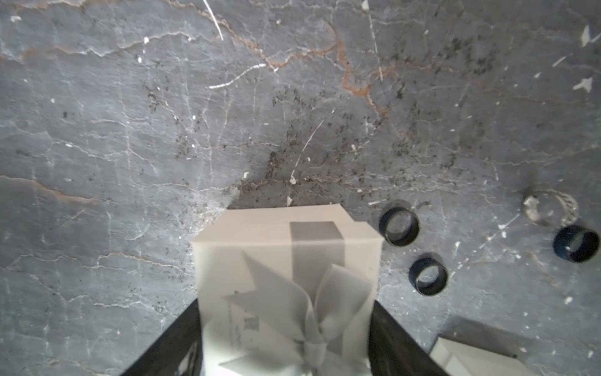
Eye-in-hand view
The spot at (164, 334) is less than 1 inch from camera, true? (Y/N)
N
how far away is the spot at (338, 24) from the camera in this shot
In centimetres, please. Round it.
11 centimetres
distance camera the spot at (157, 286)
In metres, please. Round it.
0.14 metres
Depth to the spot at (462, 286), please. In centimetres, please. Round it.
15 centimetres
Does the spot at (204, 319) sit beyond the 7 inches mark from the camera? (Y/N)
N
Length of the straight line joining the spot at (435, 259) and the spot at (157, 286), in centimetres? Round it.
19 centimetres
